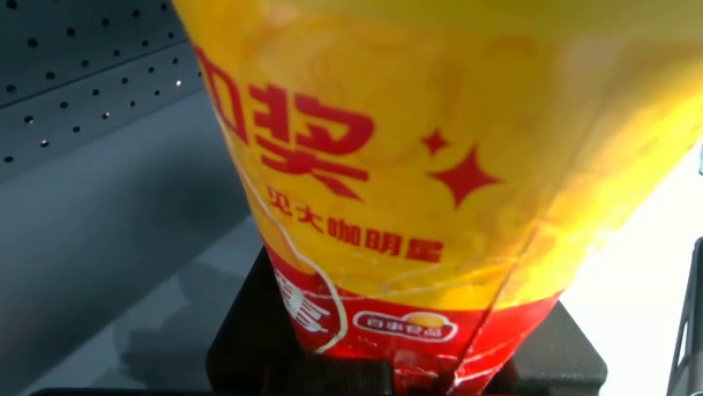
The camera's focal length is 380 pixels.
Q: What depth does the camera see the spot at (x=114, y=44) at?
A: The depth is 31 centimetres.
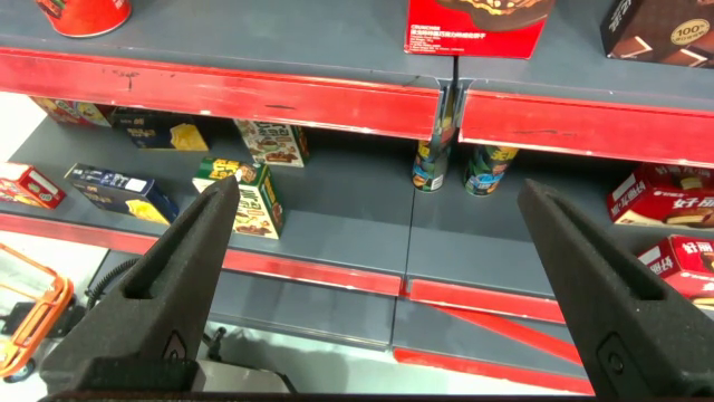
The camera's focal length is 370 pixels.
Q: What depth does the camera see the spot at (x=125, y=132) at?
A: The depth is 84 centimetres.
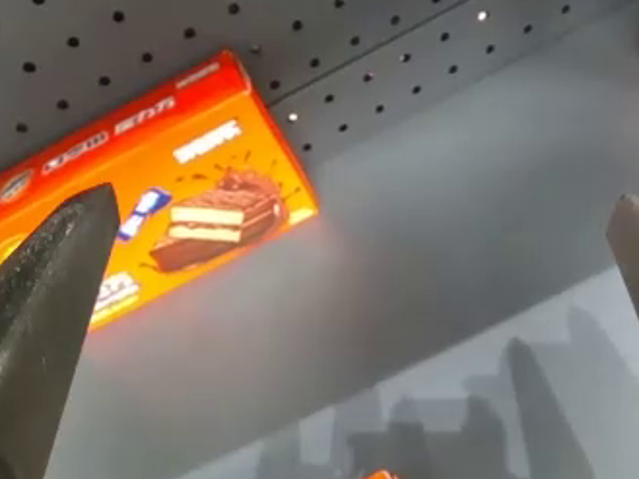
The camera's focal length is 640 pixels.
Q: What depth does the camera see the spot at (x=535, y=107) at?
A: The depth is 38 centimetres.
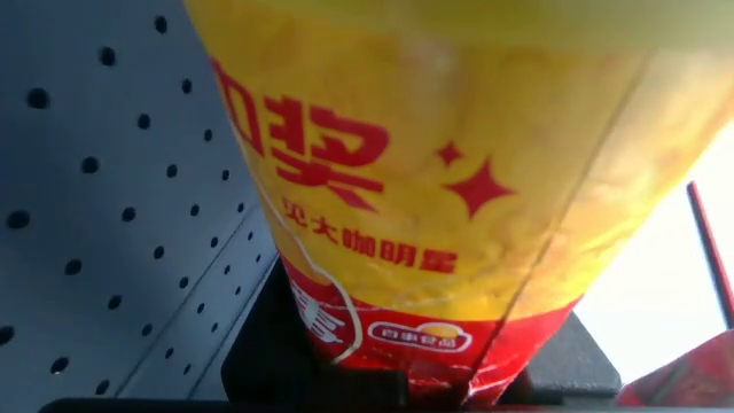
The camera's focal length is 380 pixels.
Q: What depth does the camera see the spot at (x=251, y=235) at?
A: The depth is 24 centimetres.
